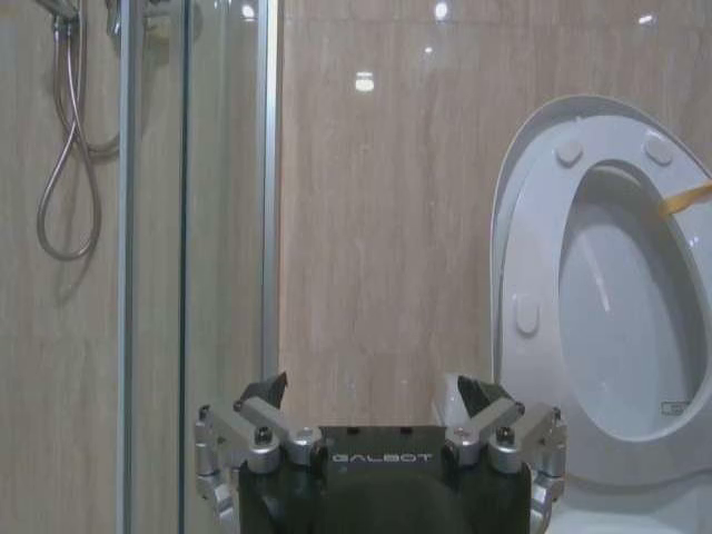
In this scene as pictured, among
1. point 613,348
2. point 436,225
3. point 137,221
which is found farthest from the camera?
point 436,225

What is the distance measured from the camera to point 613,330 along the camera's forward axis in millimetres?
537

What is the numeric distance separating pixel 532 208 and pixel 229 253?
48.0cm

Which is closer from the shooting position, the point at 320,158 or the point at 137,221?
the point at 137,221

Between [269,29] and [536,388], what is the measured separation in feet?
2.359

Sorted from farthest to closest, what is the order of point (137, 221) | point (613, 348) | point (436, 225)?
point (436, 225), point (613, 348), point (137, 221)

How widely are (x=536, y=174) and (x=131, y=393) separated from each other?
0.559 m

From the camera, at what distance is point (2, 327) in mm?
788

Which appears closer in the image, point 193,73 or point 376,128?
point 193,73

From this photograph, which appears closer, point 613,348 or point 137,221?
point 137,221

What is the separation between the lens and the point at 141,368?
37.3 cm

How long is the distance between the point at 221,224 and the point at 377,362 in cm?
37.5

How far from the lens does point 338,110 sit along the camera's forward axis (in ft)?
2.589

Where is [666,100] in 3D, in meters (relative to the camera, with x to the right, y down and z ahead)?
(0.671, -0.286, 0.755)

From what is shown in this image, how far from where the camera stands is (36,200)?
0.805m

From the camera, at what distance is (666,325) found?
0.526m

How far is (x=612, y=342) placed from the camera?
1.751 feet

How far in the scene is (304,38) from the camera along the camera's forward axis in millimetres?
799

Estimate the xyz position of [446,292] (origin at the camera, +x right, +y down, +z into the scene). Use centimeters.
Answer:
(18.9, 2.5, 75.4)

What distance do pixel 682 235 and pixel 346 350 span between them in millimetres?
570

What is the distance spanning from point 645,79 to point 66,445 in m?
1.396

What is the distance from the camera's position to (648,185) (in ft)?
1.686

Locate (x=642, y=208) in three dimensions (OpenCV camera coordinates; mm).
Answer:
(435, -78, 533)
